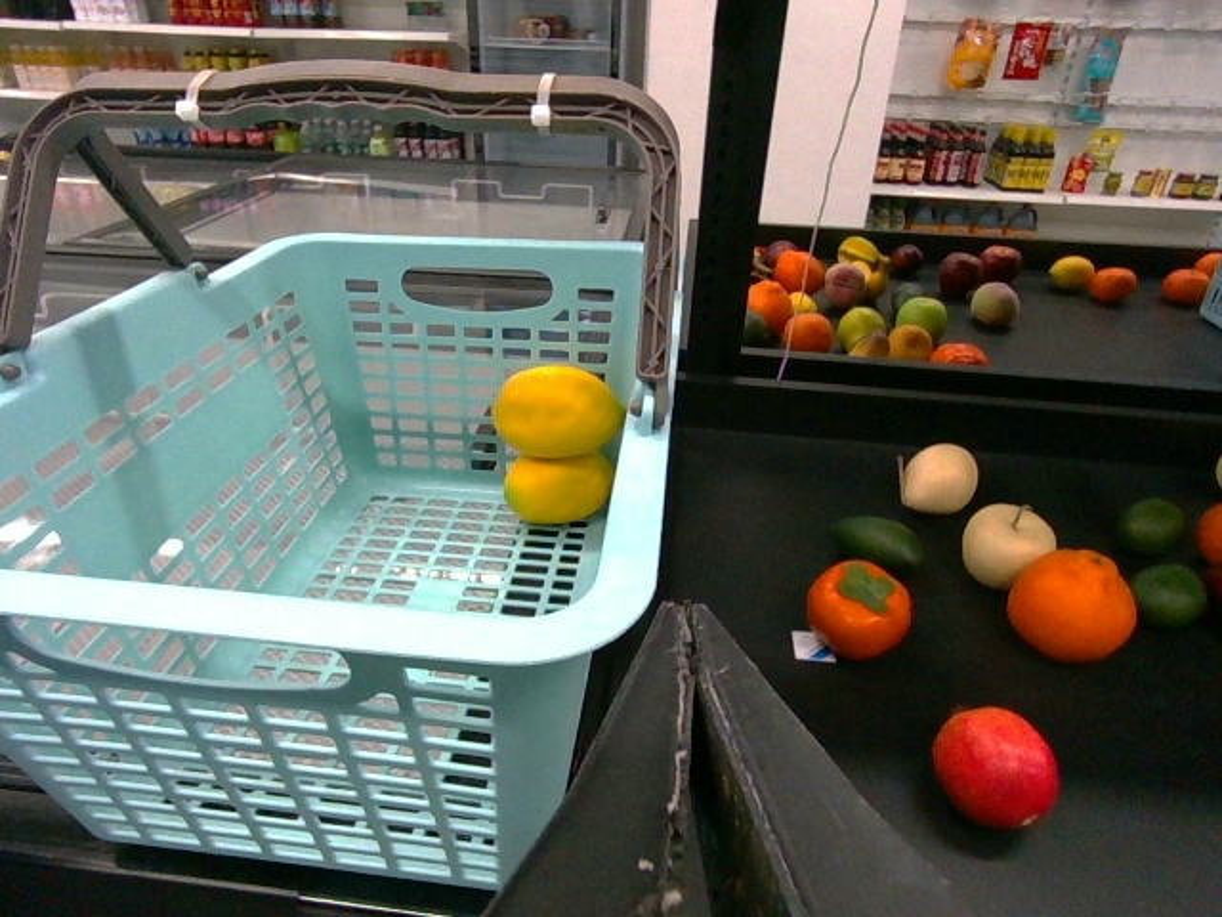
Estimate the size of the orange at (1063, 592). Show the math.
True span ≈ 9.4 cm
Edges: (1045, 555), (1097, 659)
Span in the image = √((1097 - 1045)² + (659 - 555)²) = 116 px
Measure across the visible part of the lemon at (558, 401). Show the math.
True span ≈ 6.0 cm
Edges: (558, 365), (558, 457)
Span in the image = 457 - 365 = 92 px
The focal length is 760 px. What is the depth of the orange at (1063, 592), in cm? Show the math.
Depth = focal length × true span / span in the image = 760 × 9.4 / 116 = 61.6 cm
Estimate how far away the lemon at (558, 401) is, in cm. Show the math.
Depth = focal length × true span / span in the image = 760 × 6.0 / 92 = 49.6 cm
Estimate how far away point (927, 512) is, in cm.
86.1
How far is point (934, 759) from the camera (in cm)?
54.3
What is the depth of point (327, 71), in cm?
29.4
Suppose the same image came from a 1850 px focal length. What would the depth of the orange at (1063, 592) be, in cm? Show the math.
Depth = focal length × true span / span in the image = 1850 × 9.4 / 116 = 149.9 cm
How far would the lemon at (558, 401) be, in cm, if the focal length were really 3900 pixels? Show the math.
Depth = focal length × true span / span in the image = 3900 × 6.0 / 92 = 254.3 cm
